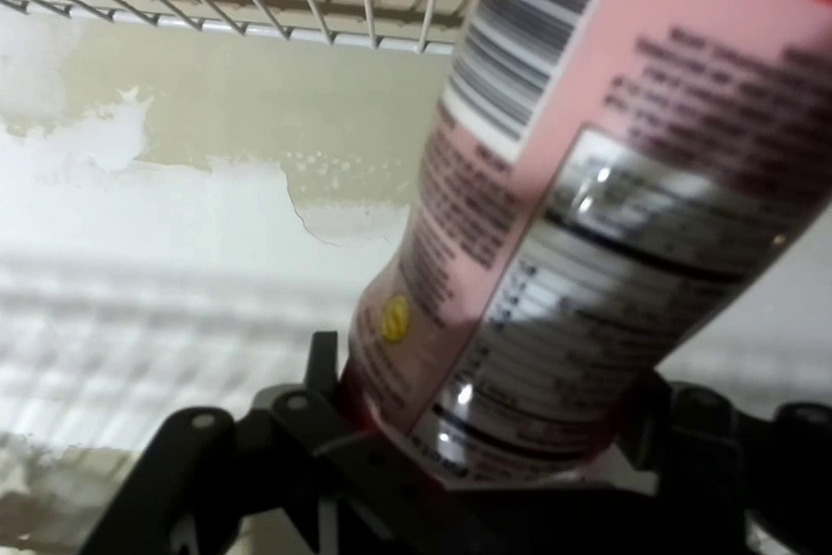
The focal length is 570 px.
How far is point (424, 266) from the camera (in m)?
0.113
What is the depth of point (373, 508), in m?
0.084
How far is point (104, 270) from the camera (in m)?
0.378
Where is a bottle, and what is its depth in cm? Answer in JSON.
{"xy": [637, 160], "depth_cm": 8.1}
